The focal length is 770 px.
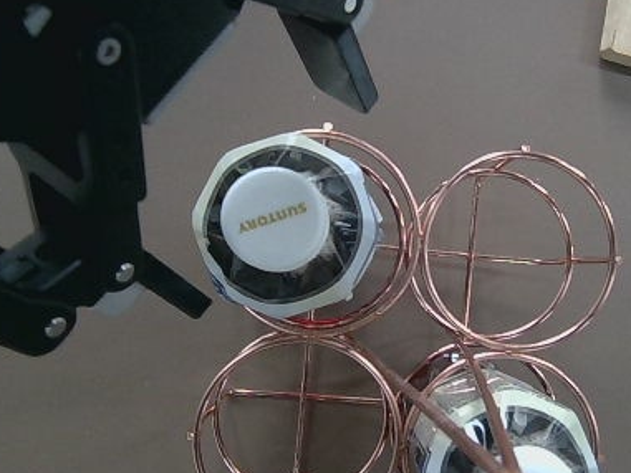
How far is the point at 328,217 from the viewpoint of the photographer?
24.9 centimetres

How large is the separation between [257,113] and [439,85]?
10.8cm

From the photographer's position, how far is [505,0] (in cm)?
46.5

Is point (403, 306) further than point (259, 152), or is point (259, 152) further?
point (403, 306)

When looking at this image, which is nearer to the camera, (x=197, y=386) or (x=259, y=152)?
(x=259, y=152)

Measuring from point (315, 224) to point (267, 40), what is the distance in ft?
0.755

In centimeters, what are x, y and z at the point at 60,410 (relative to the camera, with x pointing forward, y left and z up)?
(42.4, 13.5, -9.4)

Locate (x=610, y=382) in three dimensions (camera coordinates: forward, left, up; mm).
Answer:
(455, -181, -90)

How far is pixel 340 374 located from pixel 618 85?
0.248 meters

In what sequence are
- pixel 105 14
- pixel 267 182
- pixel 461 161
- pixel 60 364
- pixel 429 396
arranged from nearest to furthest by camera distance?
pixel 105 14
pixel 267 182
pixel 429 396
pixel 60 364
pixel 461 161

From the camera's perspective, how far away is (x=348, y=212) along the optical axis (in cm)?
25.6

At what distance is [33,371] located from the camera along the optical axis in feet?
1.392

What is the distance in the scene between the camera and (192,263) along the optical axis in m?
0.436

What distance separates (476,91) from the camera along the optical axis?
1.506 feet

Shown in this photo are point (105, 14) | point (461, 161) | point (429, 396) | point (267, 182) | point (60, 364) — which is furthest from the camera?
point (461, 161)

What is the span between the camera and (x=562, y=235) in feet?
1.500

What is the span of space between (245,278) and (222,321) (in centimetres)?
18.5

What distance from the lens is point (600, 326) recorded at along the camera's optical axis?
1.497 feet

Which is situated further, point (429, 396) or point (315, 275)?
point (429, 396)

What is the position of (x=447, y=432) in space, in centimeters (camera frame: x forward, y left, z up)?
(25.6, -4.5, -6.7)

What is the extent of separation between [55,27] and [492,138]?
0.347 m

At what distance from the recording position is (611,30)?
0.457 m

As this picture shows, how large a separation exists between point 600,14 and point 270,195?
32.2 centimetres
